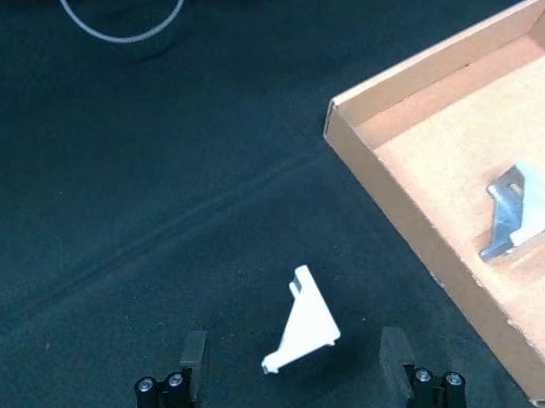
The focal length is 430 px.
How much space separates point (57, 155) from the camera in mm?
279

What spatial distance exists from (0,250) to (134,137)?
107mm

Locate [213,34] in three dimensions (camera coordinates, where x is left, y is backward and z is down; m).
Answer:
(0.046, -0.328, -0.132)

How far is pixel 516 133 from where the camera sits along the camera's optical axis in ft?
0.990

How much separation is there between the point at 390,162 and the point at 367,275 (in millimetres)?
80

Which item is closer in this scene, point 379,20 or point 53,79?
point 53,79

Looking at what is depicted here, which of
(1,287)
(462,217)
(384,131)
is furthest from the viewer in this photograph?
(384,131)

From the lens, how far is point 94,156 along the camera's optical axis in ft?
0.920

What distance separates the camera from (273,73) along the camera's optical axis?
316 mm

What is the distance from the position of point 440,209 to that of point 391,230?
36mm

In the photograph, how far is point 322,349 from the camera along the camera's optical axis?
239mm

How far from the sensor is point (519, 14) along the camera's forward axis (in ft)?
0.996

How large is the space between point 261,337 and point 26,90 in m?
0.237

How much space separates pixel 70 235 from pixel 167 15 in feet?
0.622

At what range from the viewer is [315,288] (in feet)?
0.710

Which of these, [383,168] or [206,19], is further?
[206,19]

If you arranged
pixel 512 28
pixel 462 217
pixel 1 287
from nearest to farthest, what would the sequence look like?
1. pixel 1 287
2. pixel 462 217
3. pixel 512 28

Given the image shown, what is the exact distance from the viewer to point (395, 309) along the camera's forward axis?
0.819ft

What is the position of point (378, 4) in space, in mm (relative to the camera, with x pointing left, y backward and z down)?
(-88, -350, -165)

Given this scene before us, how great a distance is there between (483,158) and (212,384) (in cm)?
22.5

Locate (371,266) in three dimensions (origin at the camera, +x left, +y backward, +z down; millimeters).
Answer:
(-59, -259, 37)

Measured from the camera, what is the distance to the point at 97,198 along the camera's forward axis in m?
0.268

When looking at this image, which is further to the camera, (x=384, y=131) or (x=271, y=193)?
(x=384, y=131)
